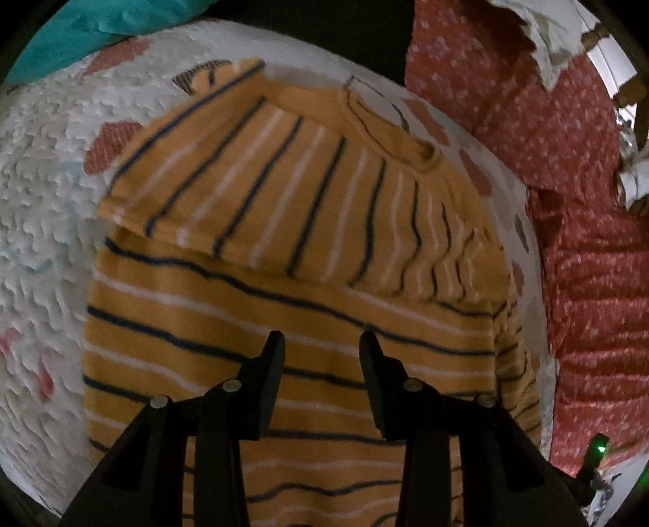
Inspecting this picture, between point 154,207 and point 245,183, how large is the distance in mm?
61

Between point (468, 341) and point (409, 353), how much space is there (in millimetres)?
77

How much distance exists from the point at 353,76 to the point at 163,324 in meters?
0.367

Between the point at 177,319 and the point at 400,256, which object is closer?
the point at 177,319

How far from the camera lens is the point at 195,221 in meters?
0.129

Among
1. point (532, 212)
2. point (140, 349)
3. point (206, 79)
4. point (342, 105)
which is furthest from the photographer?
point (532, 212)

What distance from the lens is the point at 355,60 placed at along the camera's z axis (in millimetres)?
305

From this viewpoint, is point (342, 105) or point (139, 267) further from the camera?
point (342, 105)

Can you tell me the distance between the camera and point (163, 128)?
119 millimetres

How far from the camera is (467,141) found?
36.8cm

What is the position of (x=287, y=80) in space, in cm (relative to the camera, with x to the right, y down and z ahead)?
(-3.9, -21.5, 21.7)

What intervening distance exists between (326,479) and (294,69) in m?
0.392

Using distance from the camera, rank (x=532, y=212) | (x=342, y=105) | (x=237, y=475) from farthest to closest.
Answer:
1. (x=532, y=212)
2. (x=342, y=105)
3. (x=237, y=475)

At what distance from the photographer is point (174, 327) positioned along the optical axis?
4.76 inches

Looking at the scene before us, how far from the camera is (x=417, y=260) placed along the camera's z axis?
0.201 metres

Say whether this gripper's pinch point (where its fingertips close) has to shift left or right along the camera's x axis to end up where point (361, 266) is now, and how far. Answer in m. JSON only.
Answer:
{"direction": "right", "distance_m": 0.027}

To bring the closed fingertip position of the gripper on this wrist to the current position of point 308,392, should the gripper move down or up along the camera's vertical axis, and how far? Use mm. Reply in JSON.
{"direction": "down", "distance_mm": 36}

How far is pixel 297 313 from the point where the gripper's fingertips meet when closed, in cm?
2.5

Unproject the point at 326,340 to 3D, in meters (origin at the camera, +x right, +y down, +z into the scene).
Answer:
(0.002, 0.041, 0.148)

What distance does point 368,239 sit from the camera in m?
0.181

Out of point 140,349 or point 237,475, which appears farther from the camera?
point 140,349

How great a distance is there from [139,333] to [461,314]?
253 mm

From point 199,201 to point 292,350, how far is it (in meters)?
0.105

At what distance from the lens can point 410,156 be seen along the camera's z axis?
9.58 inches

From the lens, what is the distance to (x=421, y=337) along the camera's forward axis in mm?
183

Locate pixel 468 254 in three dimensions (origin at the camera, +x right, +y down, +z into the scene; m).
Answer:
(0.153, -0.019, 0.230)

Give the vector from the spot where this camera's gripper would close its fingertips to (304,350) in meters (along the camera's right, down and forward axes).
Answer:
(-0.010, 0.011, 0.011)
